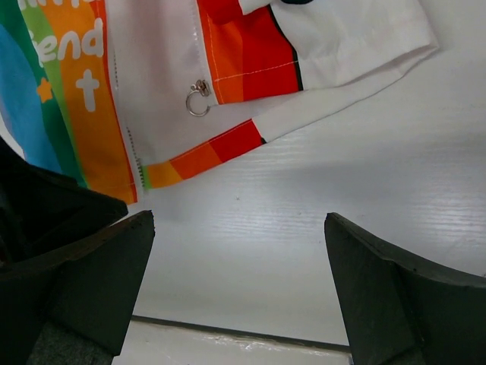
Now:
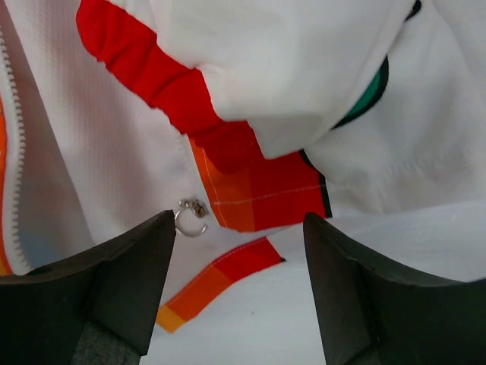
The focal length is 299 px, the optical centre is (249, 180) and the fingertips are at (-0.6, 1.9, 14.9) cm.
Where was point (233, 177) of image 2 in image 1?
[230, 52]
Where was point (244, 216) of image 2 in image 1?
[236, 88]
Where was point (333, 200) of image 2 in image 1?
[303, 74]
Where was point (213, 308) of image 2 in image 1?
[203, 179]
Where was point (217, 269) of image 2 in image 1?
[211, 147]
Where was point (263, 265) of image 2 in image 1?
[248, 146]
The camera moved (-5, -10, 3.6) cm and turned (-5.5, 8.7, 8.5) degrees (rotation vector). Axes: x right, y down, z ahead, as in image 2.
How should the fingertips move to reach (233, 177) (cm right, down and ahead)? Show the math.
In image 1: (230, 52)
Lens distortion: small
Without the rotation = (230, 52) rotated by (5.5, -8.7, -8.5) degrees = (159, 21)
Shift in y = 21 - 177 = -156 px
Pixels from centre = 21 - 180 = -159 px
Depth = (focal length * move down - pixels from centre * move ahead) / shift = (299 * (-10) - (-159) * 3.6) / (-156) = (-2990 - (-572.4)) / (-156) = -2417.6 / (-156) = 15.5 cm
Right of the camera = (x - centre x) * depth / focal length = (233 - 249) * 15.5 / 299 = -0.8 cm
Down from the camera = (y - centre y) * depth / focal length = (177 - 180) * 15.5 / 299 = -0.2 cm
Offset = (right, down, depth) - fingertips = (-0.8, -0.2, 15.5) - (-0.6, 1.9, 14.9) = (-0.2, -2.1, 0.6) cm
Between the fingers? no
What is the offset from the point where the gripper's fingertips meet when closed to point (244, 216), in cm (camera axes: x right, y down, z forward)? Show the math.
In image 1: (236, 88)
Lens distortion: small
Without the rotation = (236, 88) rotated by (5.5, -8.7, -8.5) degrees = (172, 60)
Shift in y = 60 - 216 = -156 px
Pixels from centre = 60 - 180 = -120 px
Depth = (focal length * move down - pixels from centre * move ahead) / shift = (299 * (-10) - (-120) * 3.6) / (-156) = (-2990 - (-432)) / (-156) = -2558 / (-156) = 16.4 cm
Right of the camera = (x - centre x) * depth / focal length = (244 - 249) * 16.4 / 299 = -0.3 cm
Down from the camera = (y - centre y) * depth / focal length = (216 - 180) * 16.4 / 299 = 2.0 cm
Offset = (right, down, depth) - fingertips = (-0.3, 2.0, 16.4) - (-0.6, 1.9, 14.9) = (0.3, 0.1, 1.5) cm
Between the fingers? maybe
